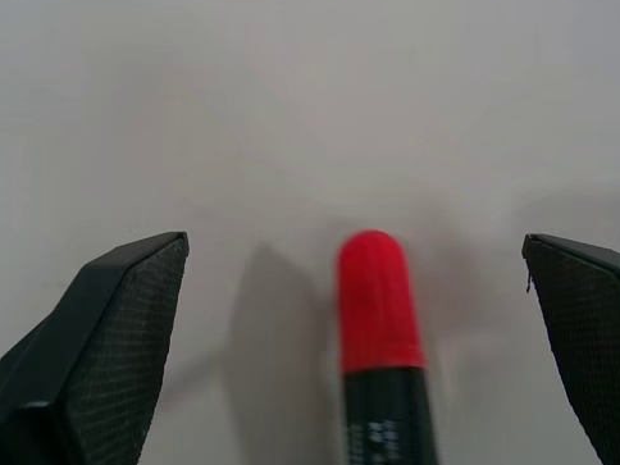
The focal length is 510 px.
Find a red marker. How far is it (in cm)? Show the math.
Position in the image: (375, 309)
Edges: (344, 378), (423, 371)
Span in pixels = sqrt((423 - 344)**2 + (378 - 371)**2) = 79 px
True span ~ 1.5 cm
Distance = focal length * true span / span in pixels = 510 * 1.5 / 79 = 9.7 cm
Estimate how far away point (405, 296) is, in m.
0.11
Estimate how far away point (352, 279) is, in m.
0.11
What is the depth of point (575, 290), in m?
0.08
